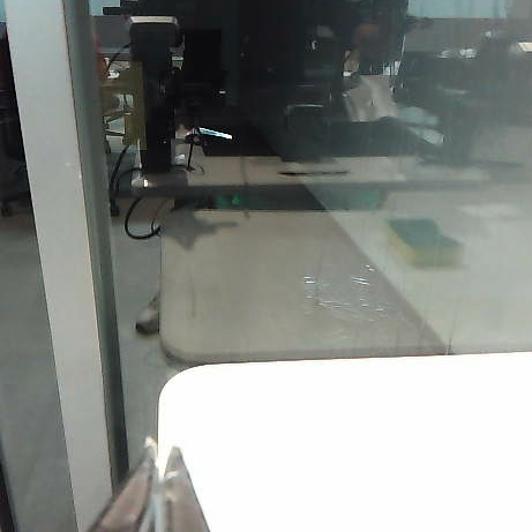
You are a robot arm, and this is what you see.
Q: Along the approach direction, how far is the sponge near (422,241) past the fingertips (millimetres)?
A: Around 349 mm
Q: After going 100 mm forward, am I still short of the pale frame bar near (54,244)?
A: Yep
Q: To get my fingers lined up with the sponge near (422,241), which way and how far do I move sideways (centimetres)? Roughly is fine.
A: 19 cm right
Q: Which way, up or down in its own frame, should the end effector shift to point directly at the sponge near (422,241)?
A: Down
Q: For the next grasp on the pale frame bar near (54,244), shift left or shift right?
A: Left
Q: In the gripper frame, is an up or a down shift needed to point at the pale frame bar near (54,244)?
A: Down
